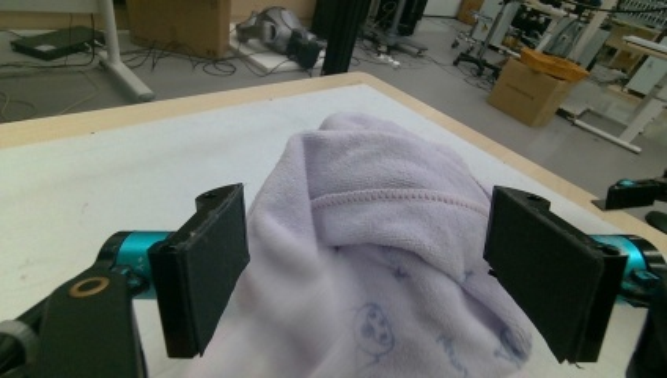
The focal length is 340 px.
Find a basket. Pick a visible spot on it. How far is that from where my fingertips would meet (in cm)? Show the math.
Where the fingertips would meet: at (362, 211), depth ≈ 11.4 cm
Basket: at (554, 66), depth ≈ 230.0 cm
Ahead = object depth - fingertip depth = 230.0 - 11.4 = 218.6 cm
Right of the fingertips ≈ 148.8 cm
Down from the fingertips ≈ -83.5 cm
Total distance = sqrt(ahead^2 + right^2 + down^2) = sqrt(218.6^2 + 148.8^2 + (-83.5)^2) = 277.3 cm
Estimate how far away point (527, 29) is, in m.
3.940
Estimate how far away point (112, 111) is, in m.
0.362
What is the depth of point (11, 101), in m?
1.345
